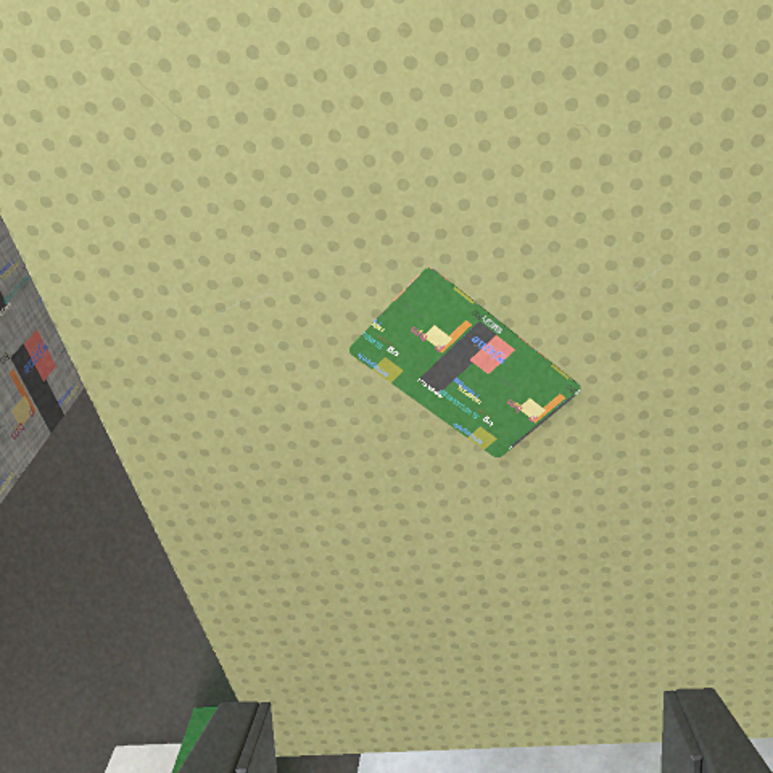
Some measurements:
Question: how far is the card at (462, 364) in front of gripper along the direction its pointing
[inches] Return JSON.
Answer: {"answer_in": 8.9}

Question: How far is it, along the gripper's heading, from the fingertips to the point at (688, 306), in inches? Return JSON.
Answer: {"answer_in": 8.3}

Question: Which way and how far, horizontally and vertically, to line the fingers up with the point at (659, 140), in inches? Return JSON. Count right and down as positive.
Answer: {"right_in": 2.8, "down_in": -4.1}

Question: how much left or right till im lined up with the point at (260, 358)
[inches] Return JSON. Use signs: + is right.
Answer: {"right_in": -3.3}

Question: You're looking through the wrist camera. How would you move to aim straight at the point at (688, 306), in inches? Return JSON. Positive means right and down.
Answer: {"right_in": 3.6, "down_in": -1.7}

